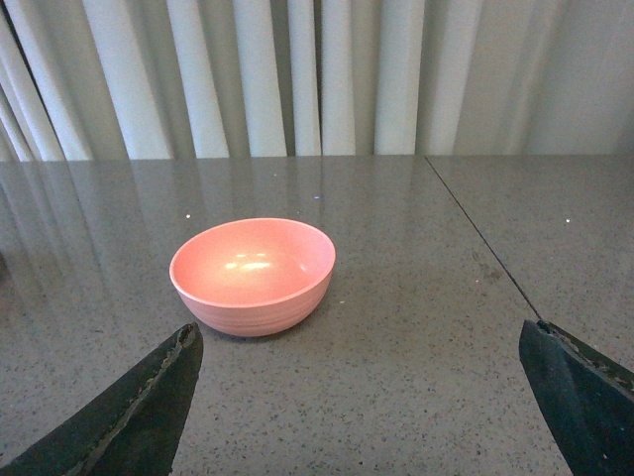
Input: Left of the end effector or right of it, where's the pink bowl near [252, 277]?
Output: It's left for the pink bowl near [252, 277].
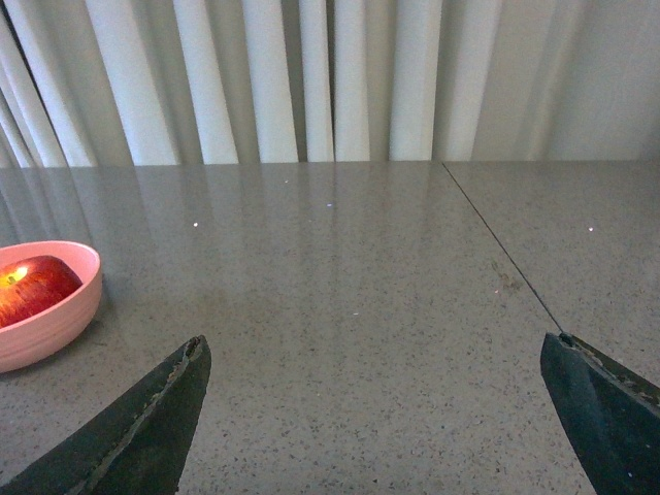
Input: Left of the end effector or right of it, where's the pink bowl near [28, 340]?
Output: It's left for the pink bowl near [28, 340].
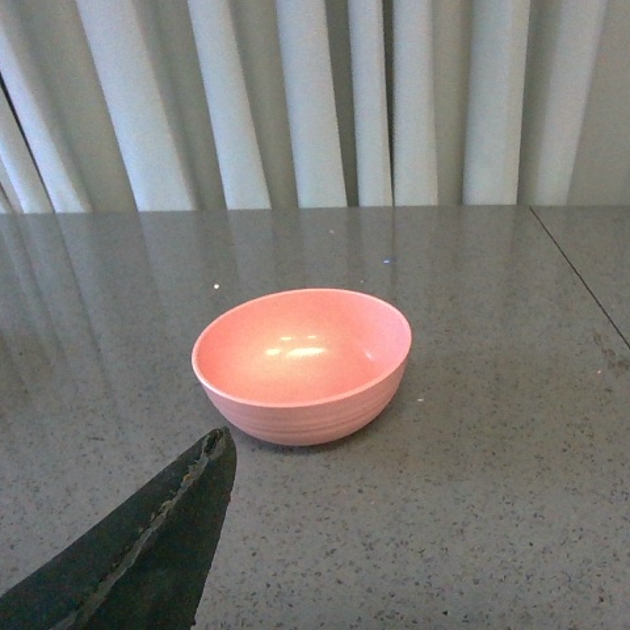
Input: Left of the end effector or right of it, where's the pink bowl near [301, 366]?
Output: It's left for the pink bowl near [301, 366].
